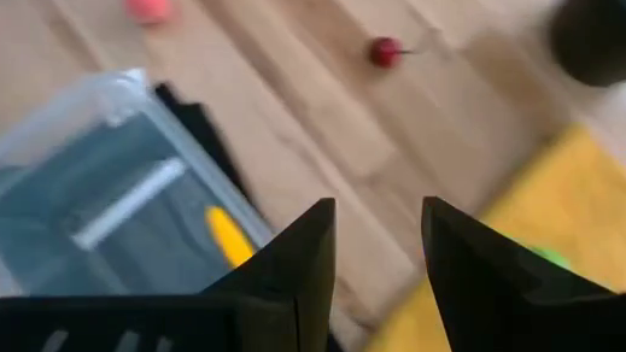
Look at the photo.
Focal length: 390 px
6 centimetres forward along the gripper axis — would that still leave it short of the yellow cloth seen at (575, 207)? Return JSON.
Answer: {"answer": true}
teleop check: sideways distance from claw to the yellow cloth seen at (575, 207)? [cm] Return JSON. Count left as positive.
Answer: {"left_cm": -14.8}
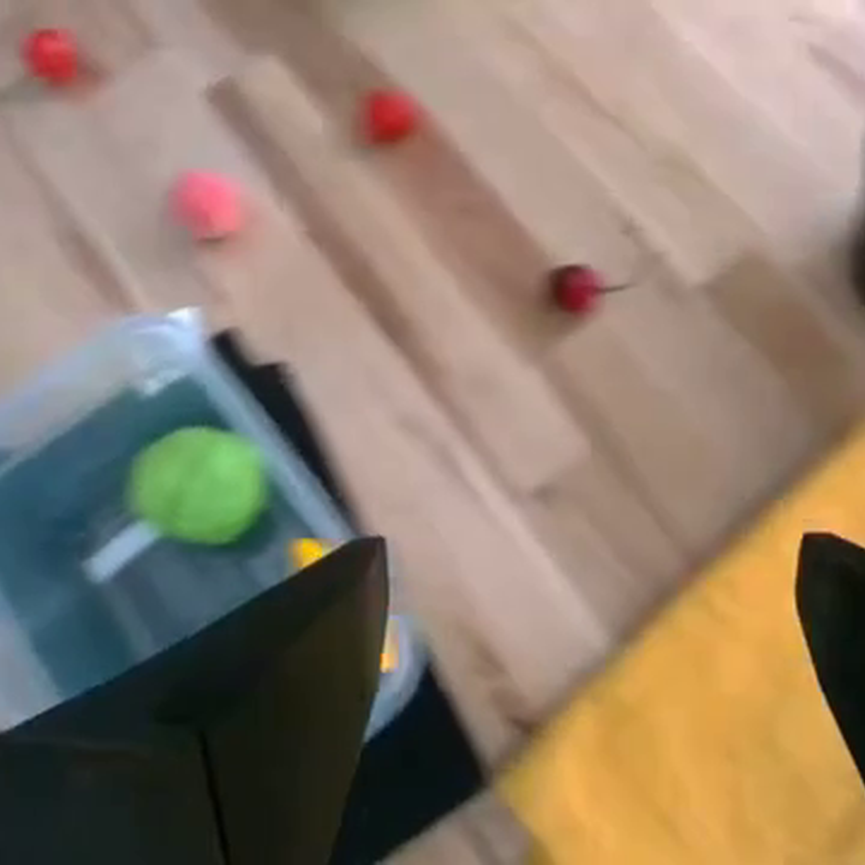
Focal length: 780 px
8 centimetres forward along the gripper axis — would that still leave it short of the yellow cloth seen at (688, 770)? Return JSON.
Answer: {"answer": true}
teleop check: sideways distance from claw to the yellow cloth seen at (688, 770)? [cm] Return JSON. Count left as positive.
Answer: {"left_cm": -5.1}
